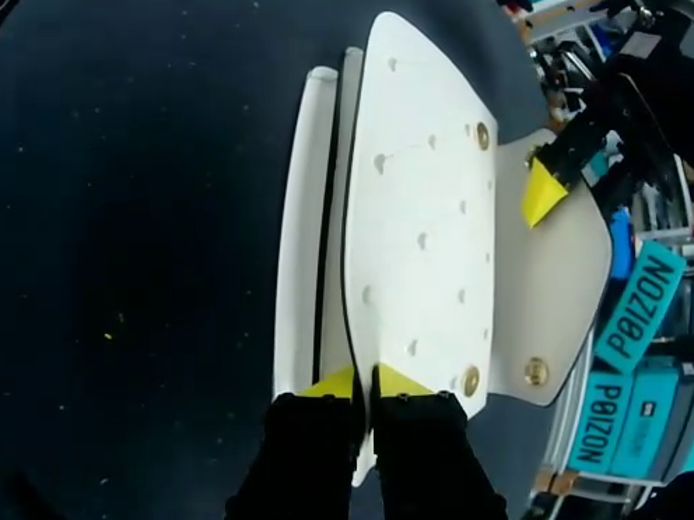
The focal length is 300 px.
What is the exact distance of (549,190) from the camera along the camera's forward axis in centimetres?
14.4

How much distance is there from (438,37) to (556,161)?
0.640 feet

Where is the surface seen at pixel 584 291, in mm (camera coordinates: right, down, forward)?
(140, 20, 134)

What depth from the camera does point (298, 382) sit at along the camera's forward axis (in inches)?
5.28

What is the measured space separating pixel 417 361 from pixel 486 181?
0.125 meters

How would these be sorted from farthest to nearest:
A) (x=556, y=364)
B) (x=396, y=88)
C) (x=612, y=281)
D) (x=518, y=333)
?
(x=612, y=281), (x=518, y=333), (x=556, y=364), (x=396, y=88)

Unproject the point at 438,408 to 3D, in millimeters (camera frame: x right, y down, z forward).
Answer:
(25, 43, 74)

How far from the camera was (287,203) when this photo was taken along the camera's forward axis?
13.6 cm

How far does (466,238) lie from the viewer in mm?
155

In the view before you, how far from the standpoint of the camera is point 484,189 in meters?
0.174

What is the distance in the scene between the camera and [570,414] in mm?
588

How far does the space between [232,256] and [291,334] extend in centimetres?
4.5

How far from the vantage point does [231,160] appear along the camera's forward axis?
122mm

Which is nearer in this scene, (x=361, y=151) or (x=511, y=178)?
(x=361, y=151)

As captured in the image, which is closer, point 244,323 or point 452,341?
point 244,323

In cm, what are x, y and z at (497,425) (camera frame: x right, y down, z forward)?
(15.3, 17.5, 24.5)

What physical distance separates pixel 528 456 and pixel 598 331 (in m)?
0.508

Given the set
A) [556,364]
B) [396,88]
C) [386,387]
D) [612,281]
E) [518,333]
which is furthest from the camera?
[612,281]

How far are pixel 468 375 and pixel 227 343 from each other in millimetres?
132

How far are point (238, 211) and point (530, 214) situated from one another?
167 mm

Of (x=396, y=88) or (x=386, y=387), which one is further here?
(x=396, y=88)

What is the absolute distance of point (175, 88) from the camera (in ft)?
0.345

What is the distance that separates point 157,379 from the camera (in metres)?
0.099
